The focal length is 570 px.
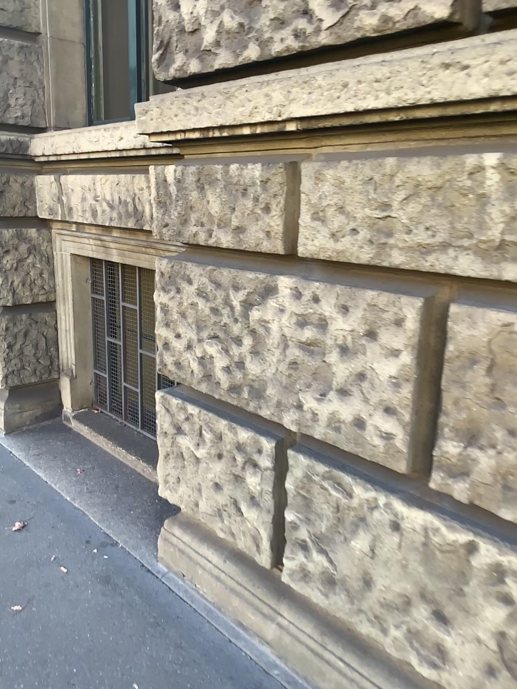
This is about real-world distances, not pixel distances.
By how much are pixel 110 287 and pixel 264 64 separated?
2.04 meters

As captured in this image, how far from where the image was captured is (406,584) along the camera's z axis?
4.77ft

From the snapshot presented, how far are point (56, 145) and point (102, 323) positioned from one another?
1.04 meters

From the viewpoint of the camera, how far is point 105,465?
10.2 feet

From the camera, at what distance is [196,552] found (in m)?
2.18

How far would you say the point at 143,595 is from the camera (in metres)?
2.14

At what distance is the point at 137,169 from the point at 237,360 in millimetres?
1276

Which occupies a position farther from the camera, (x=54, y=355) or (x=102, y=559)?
(x=54, y=355)

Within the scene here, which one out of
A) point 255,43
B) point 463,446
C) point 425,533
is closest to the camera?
point 463,446

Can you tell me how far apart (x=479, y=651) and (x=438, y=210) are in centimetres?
101

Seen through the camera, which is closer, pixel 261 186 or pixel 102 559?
pixel 261 186

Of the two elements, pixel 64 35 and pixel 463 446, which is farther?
pixel 64 35

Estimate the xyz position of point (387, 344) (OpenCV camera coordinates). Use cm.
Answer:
(32, 2, 139)

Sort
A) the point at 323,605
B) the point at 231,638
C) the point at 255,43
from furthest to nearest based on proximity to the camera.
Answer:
the point at 231,638 → the point at 323,605 → the point at 255,43

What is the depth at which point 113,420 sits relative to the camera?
3523mm

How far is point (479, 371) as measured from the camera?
1220mm

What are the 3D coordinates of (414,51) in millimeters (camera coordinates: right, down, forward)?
(333, -606, 1212)

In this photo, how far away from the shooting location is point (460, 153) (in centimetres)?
122

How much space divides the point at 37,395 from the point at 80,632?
6.38 feet

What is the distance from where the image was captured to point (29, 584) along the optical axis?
2.19m

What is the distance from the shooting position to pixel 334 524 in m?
1.61

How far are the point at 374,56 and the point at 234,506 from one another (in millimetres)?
1434

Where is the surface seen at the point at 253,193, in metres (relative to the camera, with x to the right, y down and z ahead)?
(-0.01, -0.42, 1.66)
